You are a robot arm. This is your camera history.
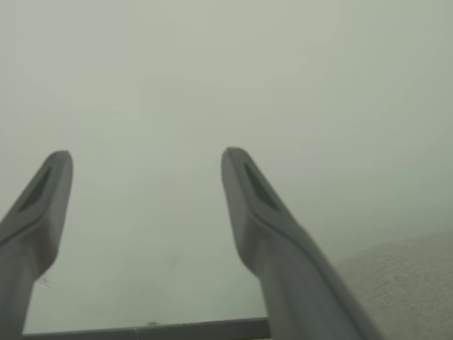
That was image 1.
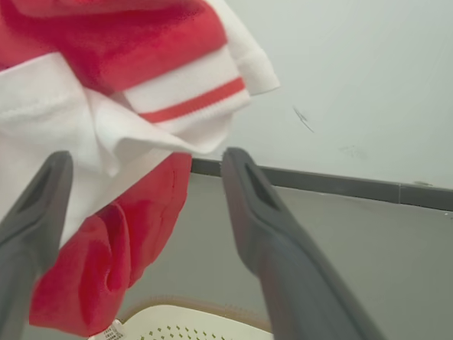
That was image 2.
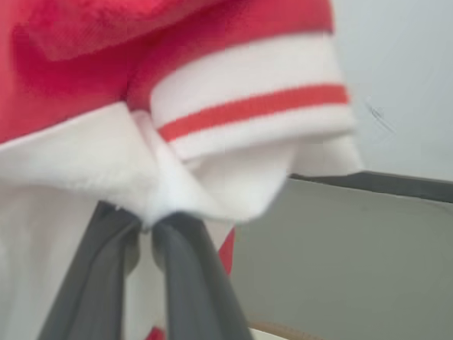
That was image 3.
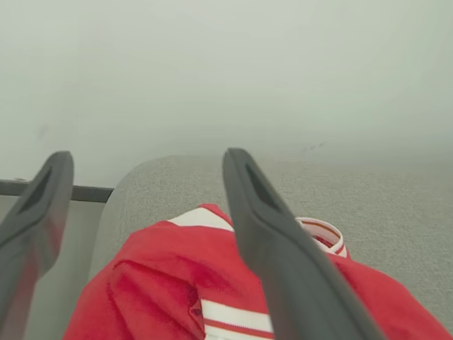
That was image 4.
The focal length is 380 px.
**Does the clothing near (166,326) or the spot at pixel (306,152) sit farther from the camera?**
The spot at pixel (306,152).

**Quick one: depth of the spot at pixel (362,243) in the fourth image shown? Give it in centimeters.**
About 45.9 cm.

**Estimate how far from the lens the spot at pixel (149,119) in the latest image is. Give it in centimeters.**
The spot at pixel (149,119) in the latest image sits about 77.7 cm away.

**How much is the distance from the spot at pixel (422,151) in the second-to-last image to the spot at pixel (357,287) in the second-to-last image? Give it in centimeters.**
They're about 27.3 cm apart.

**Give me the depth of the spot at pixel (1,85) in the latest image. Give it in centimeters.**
The spot at pixel (1,85) in the latest image sits about 67.9 cm away.

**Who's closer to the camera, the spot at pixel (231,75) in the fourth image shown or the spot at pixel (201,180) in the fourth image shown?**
The spot at pixel (201,180) in the fourth image shown, I think.

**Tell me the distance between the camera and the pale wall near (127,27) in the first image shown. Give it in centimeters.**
Roughly 57.0 cm from the viewpoint.

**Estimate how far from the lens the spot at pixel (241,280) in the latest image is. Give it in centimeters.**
The depth is 25.3 cm.

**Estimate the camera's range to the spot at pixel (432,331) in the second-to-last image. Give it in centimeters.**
I'd estimate 64.6 cm.

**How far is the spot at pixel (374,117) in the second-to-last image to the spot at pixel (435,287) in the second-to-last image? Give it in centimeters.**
Roughly 30.7 cm in a straight line.

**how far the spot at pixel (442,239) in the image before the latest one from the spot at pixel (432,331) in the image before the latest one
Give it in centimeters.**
I get 19.8 cm.

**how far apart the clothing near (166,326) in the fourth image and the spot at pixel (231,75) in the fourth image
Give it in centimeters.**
Somewhere around 55.4 cm.

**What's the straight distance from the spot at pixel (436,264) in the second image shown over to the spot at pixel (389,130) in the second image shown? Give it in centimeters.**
Best guess: 24.6 cm.

